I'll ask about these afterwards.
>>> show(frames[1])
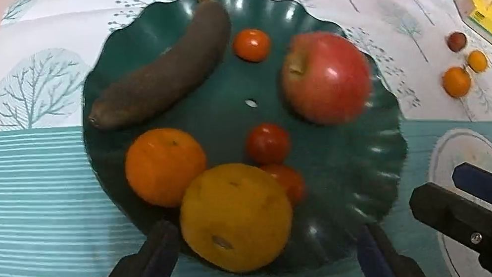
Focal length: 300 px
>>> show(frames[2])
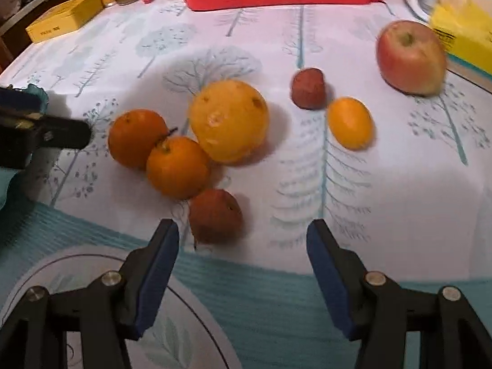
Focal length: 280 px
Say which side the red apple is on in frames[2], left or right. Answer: right
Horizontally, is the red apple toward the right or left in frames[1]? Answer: right
